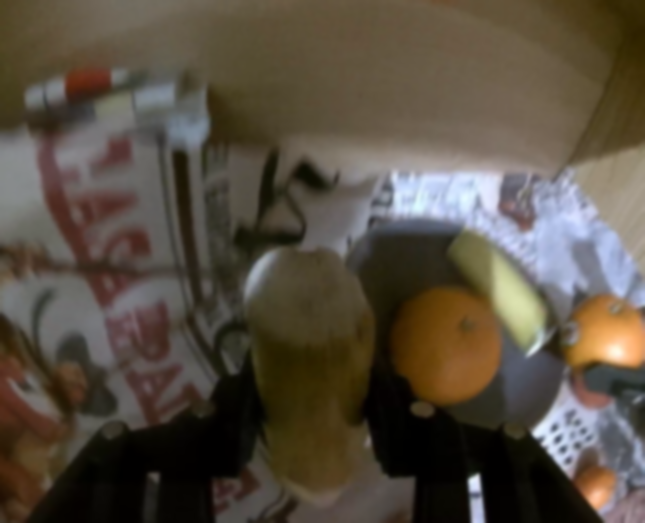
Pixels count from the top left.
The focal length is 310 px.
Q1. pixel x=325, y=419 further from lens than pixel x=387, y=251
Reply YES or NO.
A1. NO

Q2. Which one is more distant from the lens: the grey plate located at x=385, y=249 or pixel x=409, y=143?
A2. pixel x=409, y=143

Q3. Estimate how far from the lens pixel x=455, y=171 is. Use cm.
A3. 32.2

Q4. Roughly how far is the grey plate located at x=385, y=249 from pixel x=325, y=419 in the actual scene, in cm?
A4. 17.4

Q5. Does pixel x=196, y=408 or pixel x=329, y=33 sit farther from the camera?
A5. pixel x=329, y=33

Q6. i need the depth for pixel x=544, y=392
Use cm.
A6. 16.8

